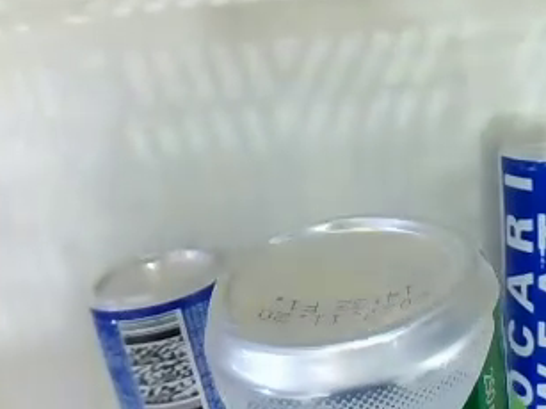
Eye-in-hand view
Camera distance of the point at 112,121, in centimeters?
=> The point at 112,121 sits about 24.2 centimeters away.
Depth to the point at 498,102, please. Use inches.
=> 9.1 inches from the camera.
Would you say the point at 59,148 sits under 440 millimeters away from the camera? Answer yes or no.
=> yes
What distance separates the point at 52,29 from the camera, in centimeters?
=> Maybe 23.4 centimeters.
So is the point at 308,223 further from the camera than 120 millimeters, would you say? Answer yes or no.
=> yes
